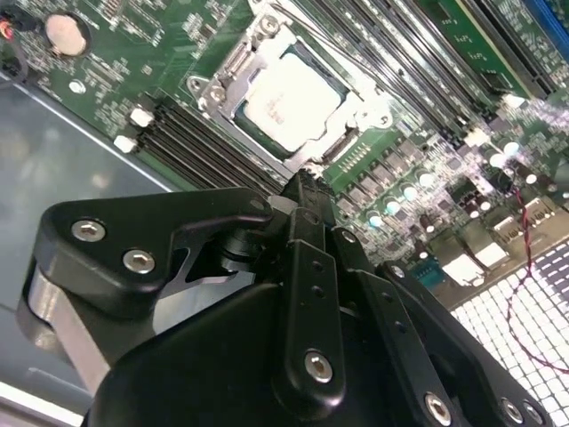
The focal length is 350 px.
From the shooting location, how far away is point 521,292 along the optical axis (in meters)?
0.202

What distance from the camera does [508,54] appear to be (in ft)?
0.577

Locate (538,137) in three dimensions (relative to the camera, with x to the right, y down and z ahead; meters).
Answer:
(0.150, -0.044, 0.205)

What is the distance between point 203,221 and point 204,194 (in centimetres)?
1.2

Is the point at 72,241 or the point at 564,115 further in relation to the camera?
the point at 564,115

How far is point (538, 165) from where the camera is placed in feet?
0.701

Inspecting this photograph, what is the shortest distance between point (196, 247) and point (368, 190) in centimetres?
15.4

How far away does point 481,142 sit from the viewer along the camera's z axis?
0.189 m

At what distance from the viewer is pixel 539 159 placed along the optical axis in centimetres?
21.2

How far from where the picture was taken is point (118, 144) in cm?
20.0

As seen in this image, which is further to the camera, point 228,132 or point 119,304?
point 228,132

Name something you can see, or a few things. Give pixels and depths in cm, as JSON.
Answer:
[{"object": "socket", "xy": [264, 140], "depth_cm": 21.1}]

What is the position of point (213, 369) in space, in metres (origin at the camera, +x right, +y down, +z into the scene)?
(-0.012, 0.027, 0.060)

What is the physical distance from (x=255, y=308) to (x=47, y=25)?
0.639 feet

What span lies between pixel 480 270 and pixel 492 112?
0.319 feet

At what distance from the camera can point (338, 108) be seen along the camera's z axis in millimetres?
196

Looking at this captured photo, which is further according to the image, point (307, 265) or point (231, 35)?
point (231, 35)

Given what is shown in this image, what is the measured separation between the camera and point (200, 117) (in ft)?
0.683
